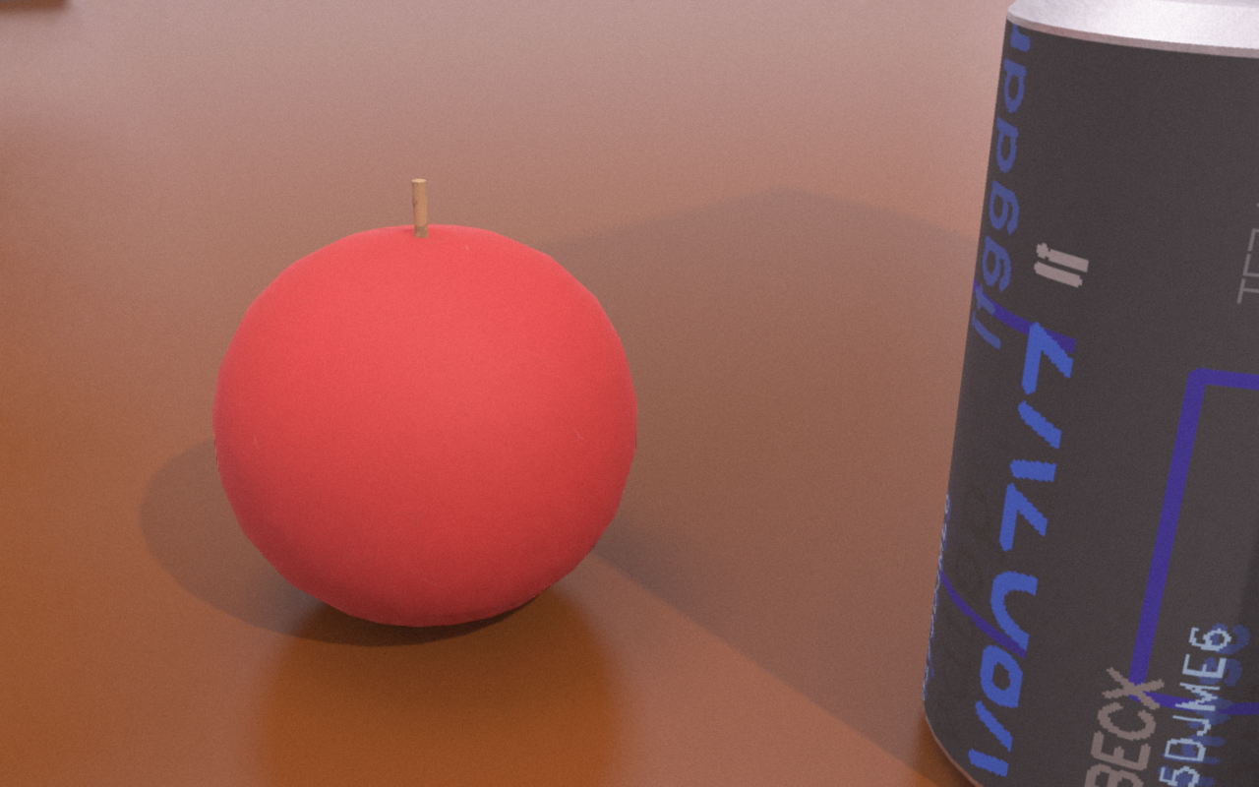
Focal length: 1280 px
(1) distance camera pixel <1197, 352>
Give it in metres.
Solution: 0.157
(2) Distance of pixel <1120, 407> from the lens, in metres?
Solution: 0.164
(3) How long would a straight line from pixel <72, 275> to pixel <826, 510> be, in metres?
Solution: 0.292
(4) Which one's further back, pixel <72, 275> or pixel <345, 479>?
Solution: pixel <72, 275>
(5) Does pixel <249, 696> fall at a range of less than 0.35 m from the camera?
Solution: yes
